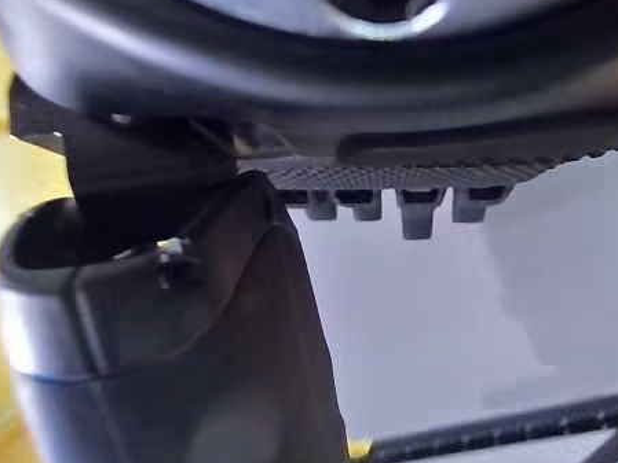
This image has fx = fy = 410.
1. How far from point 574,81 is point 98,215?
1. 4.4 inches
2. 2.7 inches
2. 2.7 inches
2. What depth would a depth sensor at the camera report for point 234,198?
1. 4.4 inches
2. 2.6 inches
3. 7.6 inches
2. 2.6 inches
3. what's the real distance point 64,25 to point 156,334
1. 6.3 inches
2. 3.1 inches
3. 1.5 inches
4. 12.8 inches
3. 1.5 inches
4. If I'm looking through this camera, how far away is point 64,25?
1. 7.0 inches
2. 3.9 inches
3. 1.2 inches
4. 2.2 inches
4. 2.2 inches
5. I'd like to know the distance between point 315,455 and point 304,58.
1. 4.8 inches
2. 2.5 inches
2. 2.5 inches
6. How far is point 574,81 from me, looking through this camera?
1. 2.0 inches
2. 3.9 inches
1. 2.0 inches
